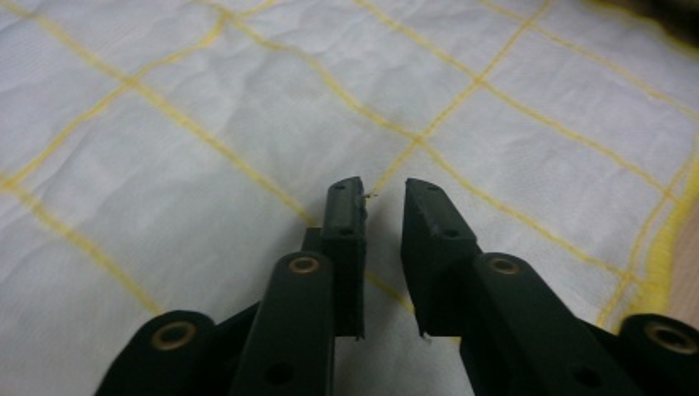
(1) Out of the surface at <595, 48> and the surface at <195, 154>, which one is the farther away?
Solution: The surface at <595, 48>.
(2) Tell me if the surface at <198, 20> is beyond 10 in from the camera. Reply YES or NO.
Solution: NO.
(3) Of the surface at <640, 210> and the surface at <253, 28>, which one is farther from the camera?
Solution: The surface at <253, 28>.
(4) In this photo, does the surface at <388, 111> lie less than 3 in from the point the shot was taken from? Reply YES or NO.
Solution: NO.
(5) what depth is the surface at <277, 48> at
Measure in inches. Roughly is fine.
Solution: 7 in.
